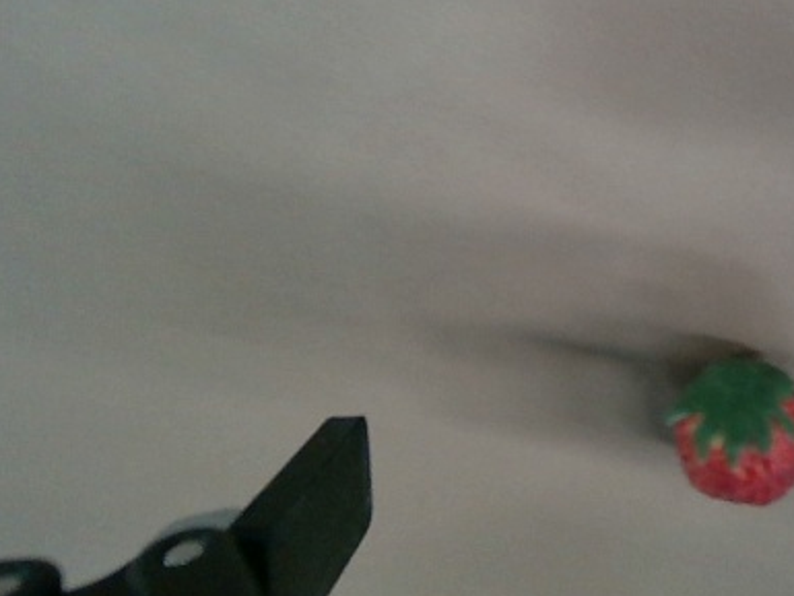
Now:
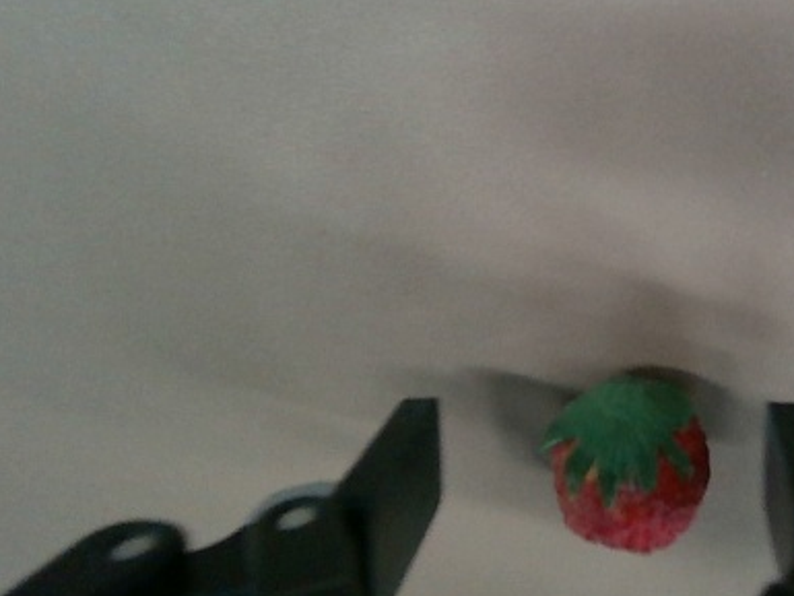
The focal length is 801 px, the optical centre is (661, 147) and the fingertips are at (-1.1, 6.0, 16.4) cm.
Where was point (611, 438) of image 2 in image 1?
[731, 412]
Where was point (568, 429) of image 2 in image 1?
[693, 406]
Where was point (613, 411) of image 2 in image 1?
[732, 389]
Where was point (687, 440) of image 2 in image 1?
out of view
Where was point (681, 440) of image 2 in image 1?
[790, 411]
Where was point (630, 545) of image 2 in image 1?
[751, 499]
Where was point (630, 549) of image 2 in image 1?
[750, 503]
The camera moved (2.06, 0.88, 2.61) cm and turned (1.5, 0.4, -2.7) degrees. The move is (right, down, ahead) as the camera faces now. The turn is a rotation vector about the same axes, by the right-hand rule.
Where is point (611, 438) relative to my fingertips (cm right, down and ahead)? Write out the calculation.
Match in image 1: (731, 412)
Lens distortion: small
With the camera's turn undone = (731, 412) rotated by (-1.5, -0.4, 2.7) degrees = (713, 438)
Disparity in x = 713 - 611 = 102 px
Pixels from centre = 713 - 661 = 52 px
Depth = (focal length * move right - pixels from centre * move ahead) / disparity = (801 * 2.06 - 52 * 2.61) / 102 = (1650.06 - 135.72) / 102 = 1514.34 / 102 = 14.8 cm
Right of the camera = (x - centre x) * depth / focal length = (611 - 661) * 14.8 / 801 = -0.9 cm
Down from the camera = (y - centre y) * depth / focal length = (438 - 147) * 14.8 / 801 = 5.4 cm
Offset = (right, down, depth) - fingertips = (-0.9, 5.4, 14.8) - (-1.1, 6.0, 16.4) = (0.2, -0.6, -1.6) cm
Would closing now pinch that exact spot? yes
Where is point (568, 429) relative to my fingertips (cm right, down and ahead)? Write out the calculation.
Match in image 1: (693, 406)
Lens distortion: small
With the camera's turn undone = (693, 406) rotated by (-1.5, -0.4, 2.7) degrees = (675, 430)
Disparity in x = 675 - 568 = 107 px
Pixels from centre = 675 - 661 = 14 px
Depth = (focal length * move right - pixels from centre * move ahead) / disparity = (801 * 2.06 - 14 * 2.61) / 107 = (1650.06 - 36.54) / 107 = 1613.52 / 107 = 15.1 cm
Right of the camera = (x - centre x) * depth / focal length = (568 - 661) * 15.1 / 801 = -1.8 cm
Down from the camera = (y - centre y) * depth / focal length = (429 - 147) * 15.1 / 801 = 5.3 cm
Offset = (right, down, depth) - fingertips = (-1.8, 5.3, 15.1) - (-1.1, 6.0, 16.4) = (-0.7, -0.7, -1.3) cm
Would closing now pinch that exact spot? yes
